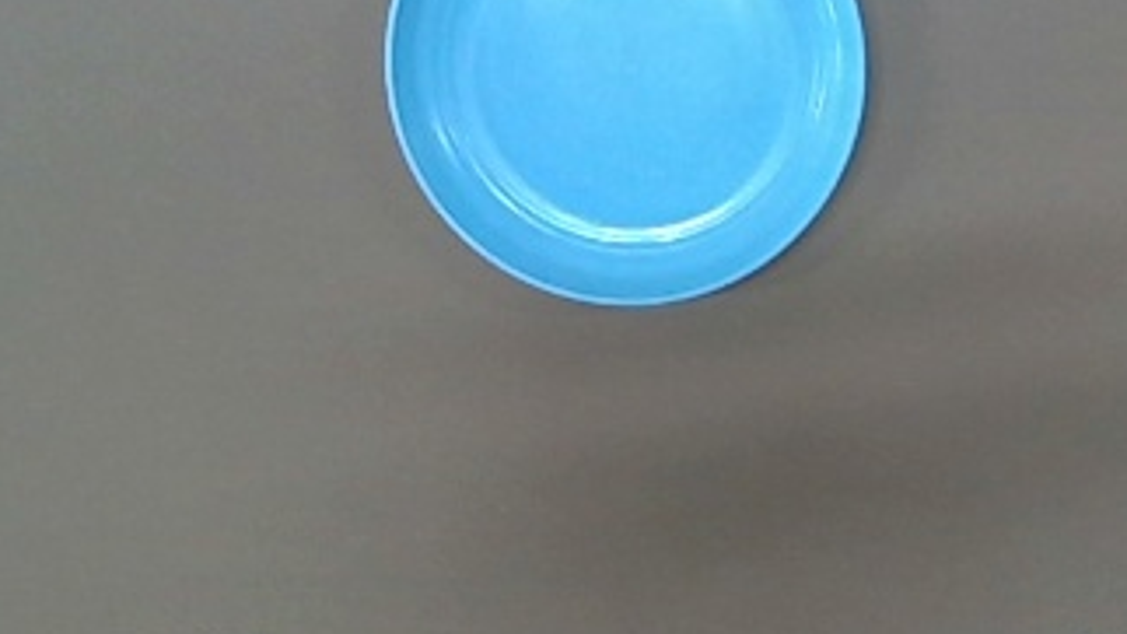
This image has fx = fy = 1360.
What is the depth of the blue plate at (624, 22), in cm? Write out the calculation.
Actual size ≈ 19.5 cm
Edge pixels: (386, 64), (862, 64)
Apparent size = 862 − 386 = 476 px
Depth = focal length × actual size ÷ apparent size = 1360 × 19.5 ÷ 476 = 55.7 cm
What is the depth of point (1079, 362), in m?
0.59
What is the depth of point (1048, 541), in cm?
60.0
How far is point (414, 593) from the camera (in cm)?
61.7
